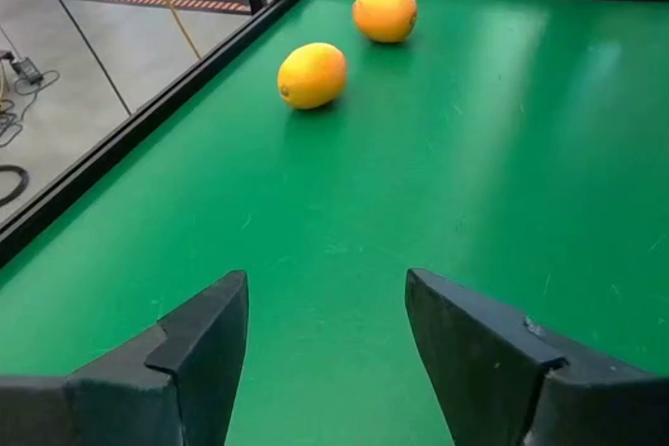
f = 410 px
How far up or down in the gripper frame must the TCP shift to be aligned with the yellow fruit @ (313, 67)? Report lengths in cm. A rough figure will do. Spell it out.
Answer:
six centimetres up
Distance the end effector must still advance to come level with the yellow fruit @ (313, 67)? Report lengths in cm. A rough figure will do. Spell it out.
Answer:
thirty-one centimetres
